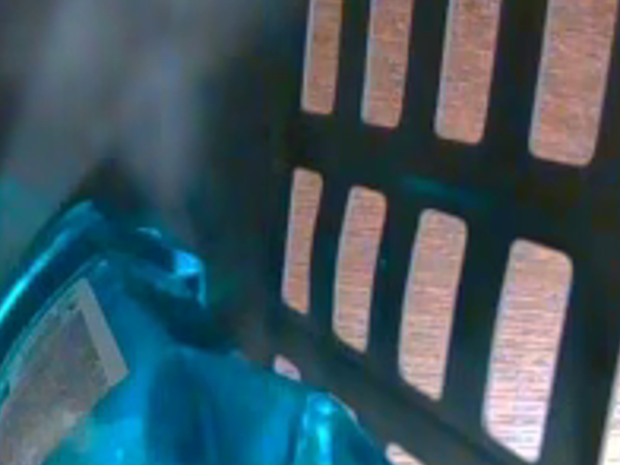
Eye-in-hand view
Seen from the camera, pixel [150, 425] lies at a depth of 10.3 centimetres.
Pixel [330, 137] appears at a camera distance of 18.4 centimetres.
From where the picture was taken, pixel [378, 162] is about 16.8 centimetres away.
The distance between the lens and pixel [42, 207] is 19.7 centimetres.
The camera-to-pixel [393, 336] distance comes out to 16.2 centimetres.
